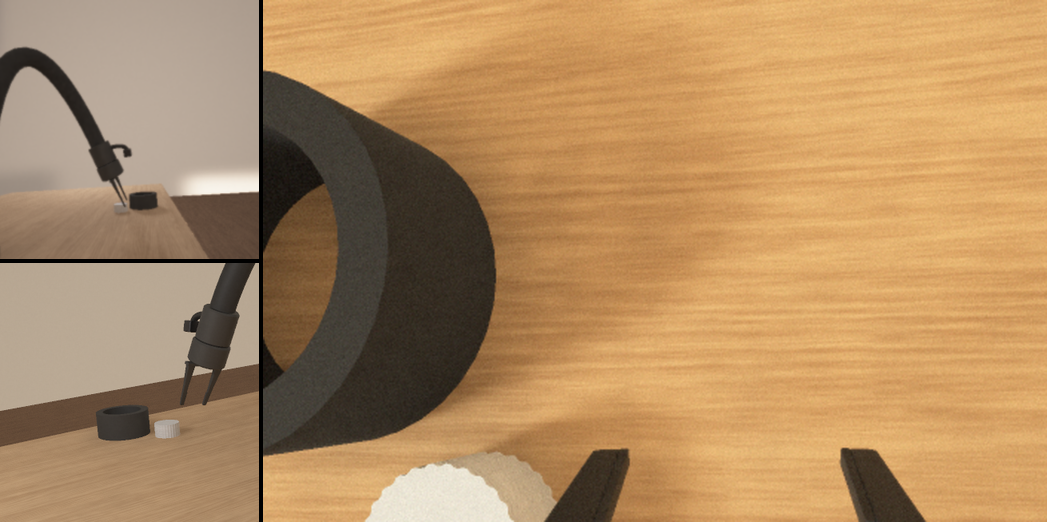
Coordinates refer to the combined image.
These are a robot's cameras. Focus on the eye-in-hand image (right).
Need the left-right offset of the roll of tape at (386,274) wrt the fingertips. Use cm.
Left: 8.5 cm.
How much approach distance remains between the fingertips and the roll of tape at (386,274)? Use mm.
23 mm.
